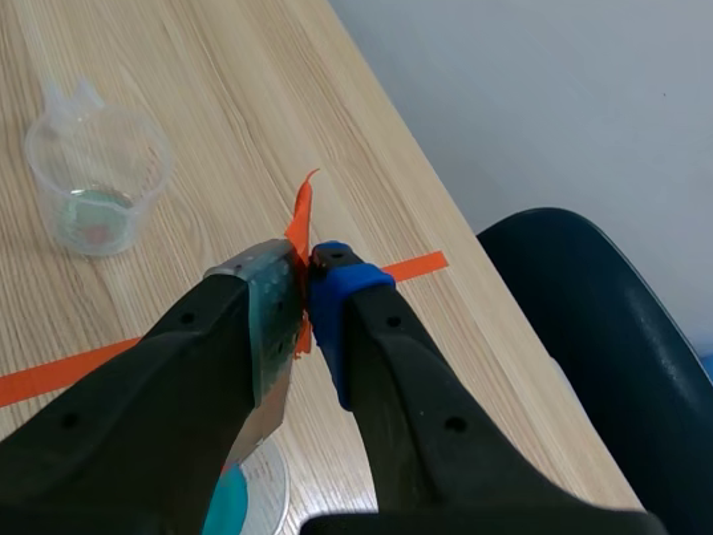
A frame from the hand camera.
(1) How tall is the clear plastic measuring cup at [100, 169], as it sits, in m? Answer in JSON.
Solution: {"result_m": 0.090}
